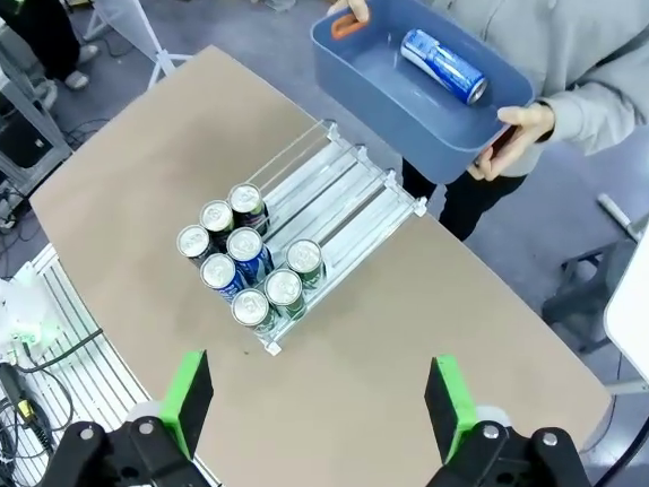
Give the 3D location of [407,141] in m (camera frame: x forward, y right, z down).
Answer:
(0.515, 0.109, -0.133)

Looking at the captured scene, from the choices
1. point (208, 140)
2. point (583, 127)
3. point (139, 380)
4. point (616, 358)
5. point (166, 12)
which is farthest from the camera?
point (166, 12)

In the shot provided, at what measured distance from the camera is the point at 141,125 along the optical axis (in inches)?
32.85

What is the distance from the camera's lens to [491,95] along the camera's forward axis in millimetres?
539

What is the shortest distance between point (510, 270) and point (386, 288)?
3.774 ft

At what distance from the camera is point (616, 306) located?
66.7 cm

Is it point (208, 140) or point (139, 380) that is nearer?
point (139, 380)

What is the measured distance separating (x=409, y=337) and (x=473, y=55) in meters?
0.457

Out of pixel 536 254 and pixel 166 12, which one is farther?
pixel 166 12

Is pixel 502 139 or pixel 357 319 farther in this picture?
pixel 357 319

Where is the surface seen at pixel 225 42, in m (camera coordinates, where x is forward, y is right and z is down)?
(2.046, -0.546, -1.130)

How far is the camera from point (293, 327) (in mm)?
676

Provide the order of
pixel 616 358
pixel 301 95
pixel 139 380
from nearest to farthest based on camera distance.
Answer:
pixel 139 380, pixel 616 358, pixel 301 95

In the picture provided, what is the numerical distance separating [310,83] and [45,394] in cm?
175.8

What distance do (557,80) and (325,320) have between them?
1.770 ft

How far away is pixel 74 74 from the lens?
1973 millimetres

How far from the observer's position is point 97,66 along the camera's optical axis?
205.5 centimetres

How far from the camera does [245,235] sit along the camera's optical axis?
1.912 ft

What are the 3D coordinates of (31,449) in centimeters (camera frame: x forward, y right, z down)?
(70.6, -70.6, 49.6)

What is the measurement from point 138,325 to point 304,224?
0.360m

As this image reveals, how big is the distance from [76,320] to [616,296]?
1.187 meters

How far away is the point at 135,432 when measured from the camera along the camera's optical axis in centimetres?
9.0

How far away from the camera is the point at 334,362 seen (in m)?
0.653
